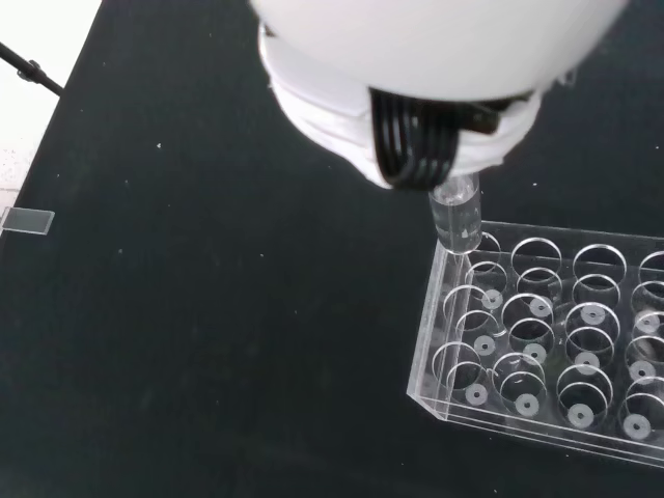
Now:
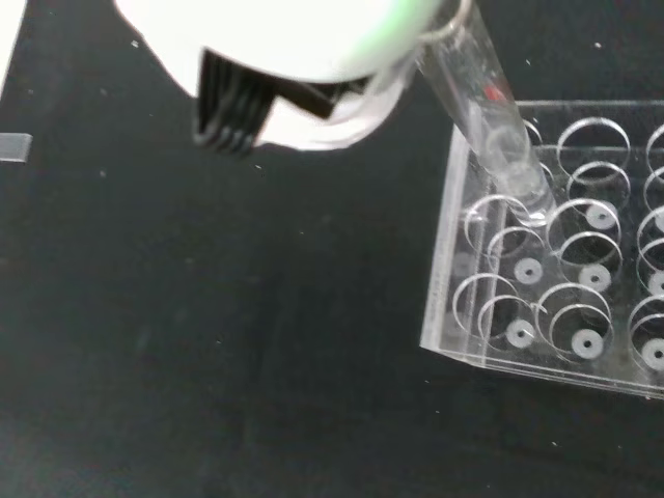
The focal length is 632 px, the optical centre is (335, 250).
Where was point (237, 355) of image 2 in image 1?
[236, 411]
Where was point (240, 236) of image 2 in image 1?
[244, 309]
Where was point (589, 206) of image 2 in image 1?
[532, 299]
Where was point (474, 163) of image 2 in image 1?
[451, 260]
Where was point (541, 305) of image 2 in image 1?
[494, 370]
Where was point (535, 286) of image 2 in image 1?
[489, 357]
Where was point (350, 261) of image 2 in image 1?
[339, 334]
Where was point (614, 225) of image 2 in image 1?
[549, 314]
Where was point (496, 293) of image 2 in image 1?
[459, 359]
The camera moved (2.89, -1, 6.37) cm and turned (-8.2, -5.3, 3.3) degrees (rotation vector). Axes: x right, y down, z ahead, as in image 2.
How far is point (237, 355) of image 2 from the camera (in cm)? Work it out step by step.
In image 1: (236, 411)
Lens distortion: small
Without the rotation = (236, 411) rotated by (8.2, 5.3, -3.3) degrees = (304, 320)
Shift in x = 304 - 237 = 67 px
Pixels from centre = 304 - 335 = -31 px
Depth = (focal length · move right - pixels from centre · move ahead) / shift = (632 · 2.89 - (-31) · 6.37) / 67 = (1826.48 - (-197.47)) / 67 = 2023.95 / 67 = 30.2 cm
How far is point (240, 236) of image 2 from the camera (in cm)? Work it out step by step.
In image 1: (244, 309)
Lens distortion: small
Without the rotation = (244, 309) rotated by (8.2, 5.3, -3.3) degrees = (304, 222)
Shift in x = 304 - 240 = 64 px
Pixels from centre = 304 - 335 = -31 px
Depth = (focal length · move right - pixels from centre · move ahead) / shift = (632 · 2.89 - (-31) · 6.37) / 64 = (1826.48 - (-197.47)) / 64 = 2023.95 / 64 = 31.6 cm
